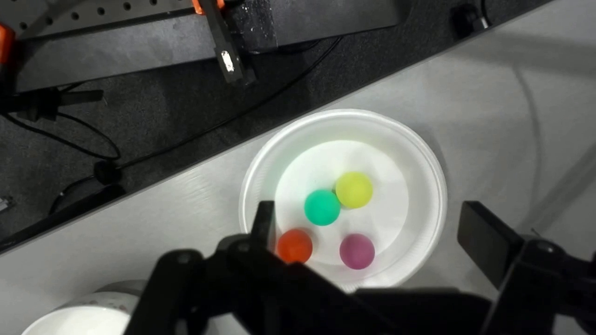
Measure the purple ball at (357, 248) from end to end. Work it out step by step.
Physical span ≈ 3.8 cm
Opposite edges: (357, 233), (357, 269)
Span in the image = 269 - 233 = 36 px
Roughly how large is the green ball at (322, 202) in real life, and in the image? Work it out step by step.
Physical span ≈ 3.9 cm
Opposite edges: (319, 225), (325, 189)
Span in the image = sqrt((325 - 319)^2 + (225 - 189)^2) = 36 px
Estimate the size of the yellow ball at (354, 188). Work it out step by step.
Physical span ≈ 3.9 cm
Opposite edges: (354, 171), (354, 208)
Span in the image = 208 - 171 = 37 px
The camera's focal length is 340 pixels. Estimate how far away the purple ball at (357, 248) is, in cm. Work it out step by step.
Distance = focal length * physical span / span in the image = 340 * 3.8 / 36 = 35.9 cm
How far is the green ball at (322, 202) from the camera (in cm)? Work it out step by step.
Distance = focal length * physical span / span in the image = 340 * 3.9 / 36 = 36.8 cm
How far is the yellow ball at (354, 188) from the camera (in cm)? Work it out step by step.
Distance = focal length * physical span / span in the image = 340 * 3.9 / 37 = 35.8 cm
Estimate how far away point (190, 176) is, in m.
0.38
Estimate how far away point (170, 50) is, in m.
0.34
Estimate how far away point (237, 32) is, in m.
0.34
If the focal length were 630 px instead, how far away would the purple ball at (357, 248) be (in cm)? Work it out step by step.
Distance = focal length * physical span / span in the image = 630 * 3.8 / 36 = 66.5 cm
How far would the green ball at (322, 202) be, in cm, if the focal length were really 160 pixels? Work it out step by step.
Distance = focal length * physical span / span in the image = 160 * 3.9 / 36 = 17.3 cm
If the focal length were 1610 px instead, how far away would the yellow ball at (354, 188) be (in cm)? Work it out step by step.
Distance = focal length * physical span / span in the image = 1610 * 3.9 / 37 = 169.7 cm
